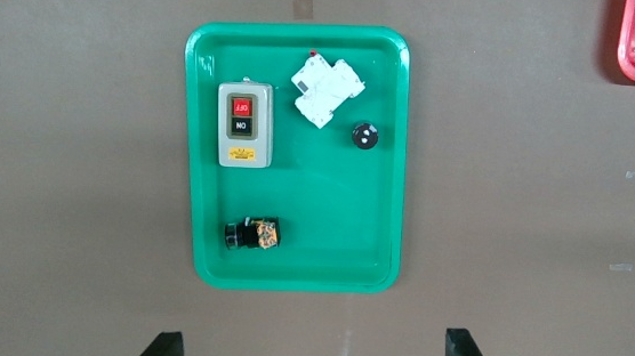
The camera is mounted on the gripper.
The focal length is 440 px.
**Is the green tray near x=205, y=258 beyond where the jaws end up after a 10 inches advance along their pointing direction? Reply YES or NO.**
YES.

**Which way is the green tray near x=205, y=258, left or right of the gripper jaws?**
Left.

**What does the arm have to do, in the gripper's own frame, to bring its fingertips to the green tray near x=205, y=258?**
Left 6.7 inches / down 3.3 inches / forward 15.6 inches.

